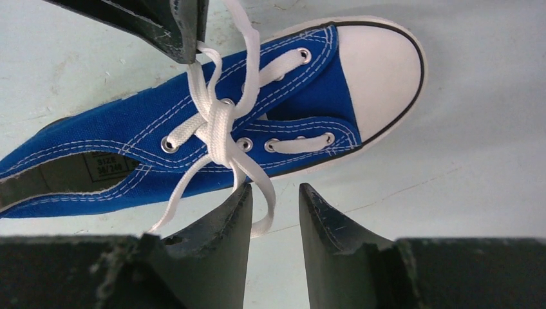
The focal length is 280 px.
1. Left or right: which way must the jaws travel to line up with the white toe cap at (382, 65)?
Right.
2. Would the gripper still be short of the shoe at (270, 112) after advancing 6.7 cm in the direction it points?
Nope.
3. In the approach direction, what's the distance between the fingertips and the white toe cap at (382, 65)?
5.5 cm.
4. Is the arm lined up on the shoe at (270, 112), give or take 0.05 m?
Yep.
